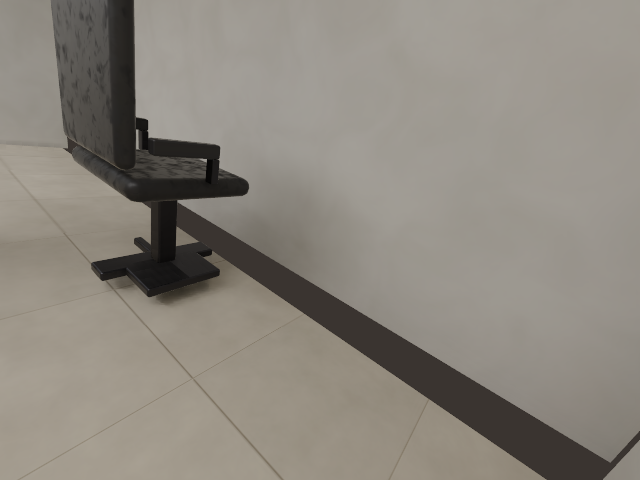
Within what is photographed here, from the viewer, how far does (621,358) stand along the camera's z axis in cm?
89.9

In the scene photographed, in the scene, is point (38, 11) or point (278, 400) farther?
point (38, 11)

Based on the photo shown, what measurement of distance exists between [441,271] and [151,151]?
1.122m

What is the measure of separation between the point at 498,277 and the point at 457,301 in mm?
182

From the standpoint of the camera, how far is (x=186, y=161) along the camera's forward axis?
1.273 m

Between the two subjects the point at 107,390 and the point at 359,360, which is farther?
the point at 359,360

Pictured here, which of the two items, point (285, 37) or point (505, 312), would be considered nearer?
point (505, 312)

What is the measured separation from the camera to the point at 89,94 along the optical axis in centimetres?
86.3

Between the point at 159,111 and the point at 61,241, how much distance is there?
1302 mm

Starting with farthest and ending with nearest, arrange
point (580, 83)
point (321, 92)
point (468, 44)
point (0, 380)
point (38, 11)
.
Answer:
point (38, 11) → point (321, 92) → point (468, 44) → point (580, 83) → point (0, 380)

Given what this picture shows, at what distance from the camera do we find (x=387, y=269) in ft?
4.345

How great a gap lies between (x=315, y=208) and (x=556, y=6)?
111.0 centimetres

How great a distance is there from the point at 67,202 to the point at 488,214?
2416 mm

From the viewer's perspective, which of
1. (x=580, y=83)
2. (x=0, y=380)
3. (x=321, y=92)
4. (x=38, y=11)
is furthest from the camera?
(x=38, y=11)

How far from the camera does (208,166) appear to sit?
3.405ft

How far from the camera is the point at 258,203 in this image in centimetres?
176.6

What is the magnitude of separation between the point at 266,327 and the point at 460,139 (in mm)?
1050

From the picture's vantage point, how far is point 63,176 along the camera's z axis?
7.570ft

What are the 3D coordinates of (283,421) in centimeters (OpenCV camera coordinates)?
(-10.7, 53.2, 84.5)

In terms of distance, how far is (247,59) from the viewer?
5.308ft

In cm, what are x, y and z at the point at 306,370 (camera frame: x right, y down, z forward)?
(-4.9, 47.0, 103.8)

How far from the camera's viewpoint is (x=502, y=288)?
1060 mm

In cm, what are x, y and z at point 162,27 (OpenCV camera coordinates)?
(-111.9, -151.0, 204.9)
